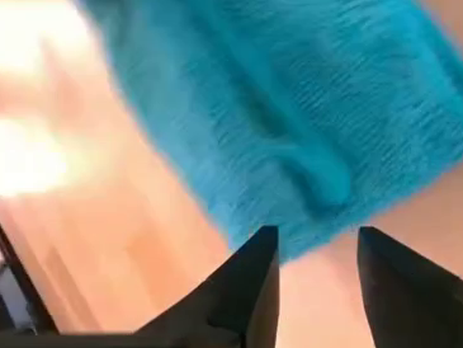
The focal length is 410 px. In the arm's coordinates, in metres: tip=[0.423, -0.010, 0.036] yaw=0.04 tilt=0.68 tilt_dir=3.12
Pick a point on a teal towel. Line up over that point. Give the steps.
Teal towel: at (310, 100)
Spot straight below the gripper: (387, 209)
Gap right in the image ≈ -0.029 m
Gap up in the image ≈ 0.032 m
Image right, in the arm's axes = (cos(yaw), sin(yaw)) = (cos(0.04), sin(0.04)) = (0.999, 0.040)
Image up, in the arm's axes = (-sin(yaw), cos(yaw)) = (-0.040, 0.999)
Move = gap right * image right + gap up * image up = -0.029 * (0.999, 0.040) + 0.032 * (-0.040, 0.999) = (-0.030, 0.031) m
Goal = tip + move = (0.423, -0.010) + (-0.030, 0.031) = (0.393, 0.021) m
Length of the move = sqrt((-0.030)^2 + 0.031^2) = 0.043 m
Already lined up (within 0.02 m)? 0.043 >= 0.02, so no
